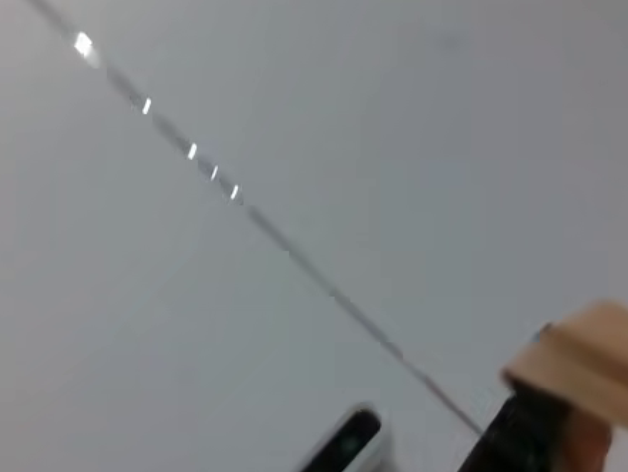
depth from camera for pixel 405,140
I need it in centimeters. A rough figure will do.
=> 80 cm from the camera.
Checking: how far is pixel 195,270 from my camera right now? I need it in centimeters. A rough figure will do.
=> 80 cm or so.
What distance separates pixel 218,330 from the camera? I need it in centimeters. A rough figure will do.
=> I'd estimate 79 cm.
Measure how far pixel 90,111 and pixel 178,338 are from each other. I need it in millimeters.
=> They're about 232 mm apart.
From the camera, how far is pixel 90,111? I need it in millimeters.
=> 819 mm, roughly.
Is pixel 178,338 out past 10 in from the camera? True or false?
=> true
